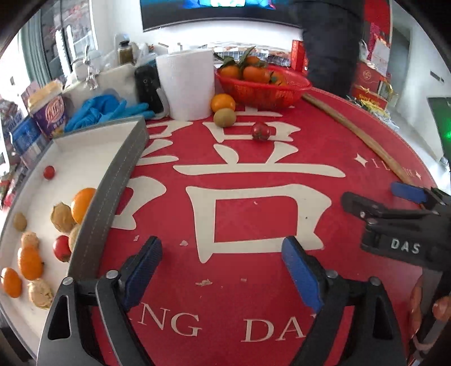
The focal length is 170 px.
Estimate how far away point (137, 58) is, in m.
0.201
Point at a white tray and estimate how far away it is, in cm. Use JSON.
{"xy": [80, 156], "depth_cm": 19.2}
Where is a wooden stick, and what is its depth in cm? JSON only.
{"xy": [320, 104], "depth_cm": 25.8}
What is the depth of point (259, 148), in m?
0.186
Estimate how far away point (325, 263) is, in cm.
10.6
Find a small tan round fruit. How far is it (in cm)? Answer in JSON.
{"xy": [224, 117], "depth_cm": 19.9}
